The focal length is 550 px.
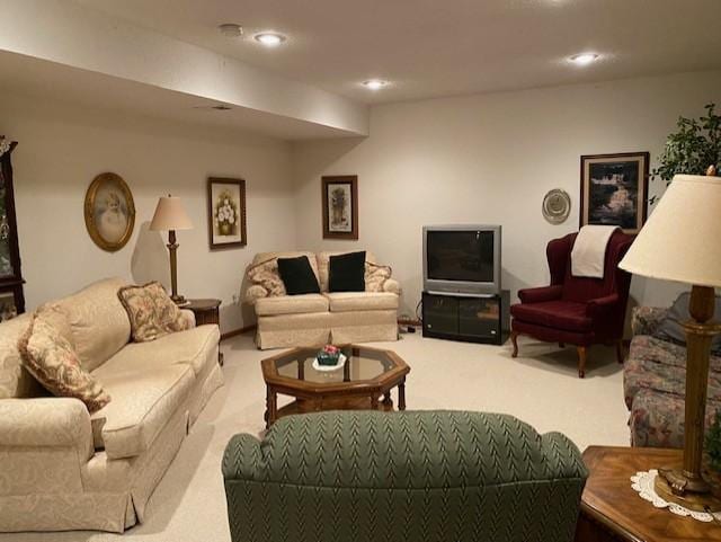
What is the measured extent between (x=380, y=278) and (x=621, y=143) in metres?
2.63

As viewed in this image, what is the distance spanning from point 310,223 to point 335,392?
409cm

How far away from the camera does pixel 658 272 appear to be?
1.36 m

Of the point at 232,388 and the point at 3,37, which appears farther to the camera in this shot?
the point at 232,388

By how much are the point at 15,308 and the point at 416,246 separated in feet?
12.9

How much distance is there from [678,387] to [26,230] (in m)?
4.09

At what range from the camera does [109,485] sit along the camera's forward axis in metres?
2.37

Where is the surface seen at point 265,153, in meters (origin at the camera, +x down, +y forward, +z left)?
(-1.34, 6.33, 1.09)

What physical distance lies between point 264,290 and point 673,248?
4.45m

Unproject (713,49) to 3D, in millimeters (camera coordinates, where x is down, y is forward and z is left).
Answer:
(-1636, 4086, -2603)

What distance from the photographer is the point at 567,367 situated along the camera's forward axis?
184 inches

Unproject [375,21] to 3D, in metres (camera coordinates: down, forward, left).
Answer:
(-1.50, 3.33, -0.09)

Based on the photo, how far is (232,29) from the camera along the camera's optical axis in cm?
340

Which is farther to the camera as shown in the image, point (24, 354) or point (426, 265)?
point (426, 265)

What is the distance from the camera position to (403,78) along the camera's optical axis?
192 inches

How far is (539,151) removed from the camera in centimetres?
550

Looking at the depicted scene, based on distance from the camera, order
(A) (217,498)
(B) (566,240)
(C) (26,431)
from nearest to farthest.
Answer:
1. (C) (26,431)
2. (A) (217,498)
3. (B) (566,240)

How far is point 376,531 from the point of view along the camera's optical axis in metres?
1.09

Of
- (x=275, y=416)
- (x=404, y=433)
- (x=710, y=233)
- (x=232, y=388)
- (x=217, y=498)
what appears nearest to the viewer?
(x=404, y=433)

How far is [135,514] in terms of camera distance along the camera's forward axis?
2467mm

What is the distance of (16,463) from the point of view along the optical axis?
7.58 feet

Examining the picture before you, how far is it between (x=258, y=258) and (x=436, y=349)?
2.12 meters
